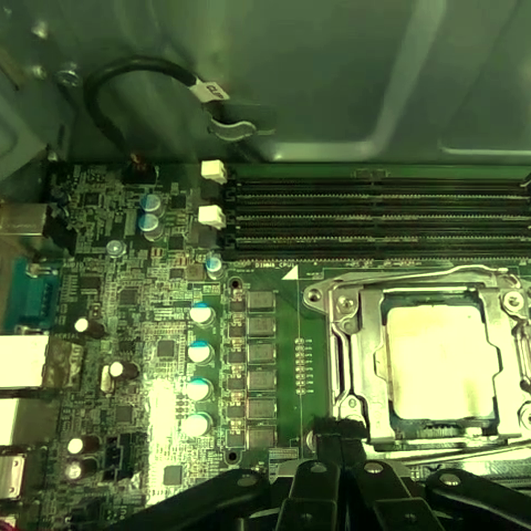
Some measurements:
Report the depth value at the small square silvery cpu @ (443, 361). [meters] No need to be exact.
~0.17 metres
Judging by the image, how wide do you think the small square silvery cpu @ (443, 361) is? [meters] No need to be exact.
~0.05 metres
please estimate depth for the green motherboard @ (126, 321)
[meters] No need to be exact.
~0.18 metres
